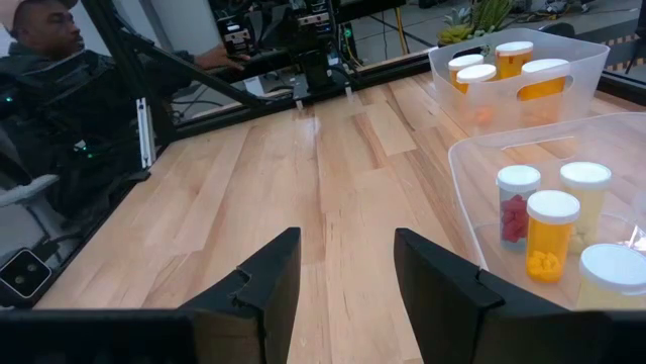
The estimated depth of the spot at pixel <208, 173> from the camera is 54.9 cm.
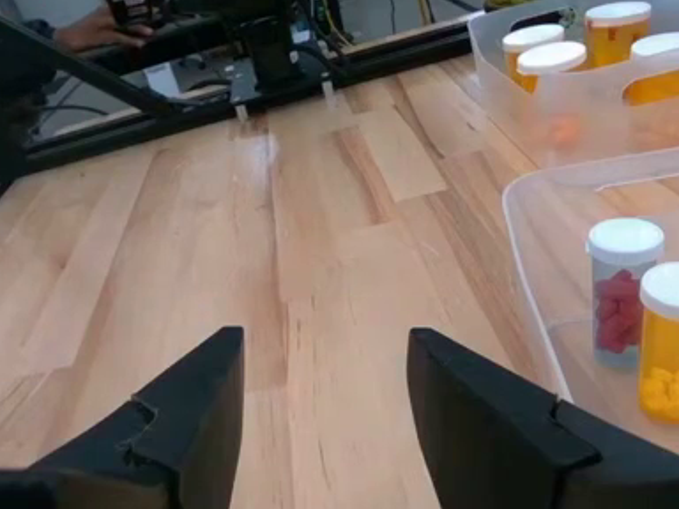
The estimated depth of the spot at pixel <186, 156> from the camera is 63.3 cm.
